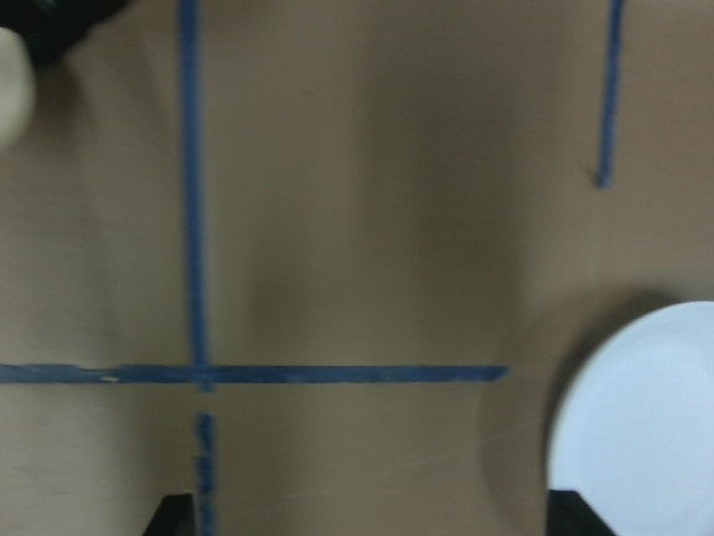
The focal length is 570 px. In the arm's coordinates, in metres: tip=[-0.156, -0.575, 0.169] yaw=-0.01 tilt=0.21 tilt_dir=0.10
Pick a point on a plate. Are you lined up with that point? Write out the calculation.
Plate: pixel (632, 431)
Going straight down, the gripper lands at: (281, 372)
Gap right in the picture ~ 0.235 m
Gap up in the picture ~ -0.055 m
Picture right, in the arm's axes = (cos(yaw), sin(yaw)) = (cos(-0.01), sin(-0.01)) = (1.000, -0.010)
Picture up, in the arm's axes = (-sin(yaw), cos(yaw)) = (0.010, 1.000)
Move = gap right * picture right + gap up * picture up = 0.235 * (1.000, -0.010) + (-0.055) * (0.010, 1.000) = (0.234, -0.057) m
Target = tip + move = (-0.156, -0.575) + (0.234, -0.057) = (0.078, -0.632) m
Distance to move = sqrt(0.234**2 + (-0.057)**2) = 0.241 m
Lined up (within 0.02 m)? 0.241 >= 0.02, so no
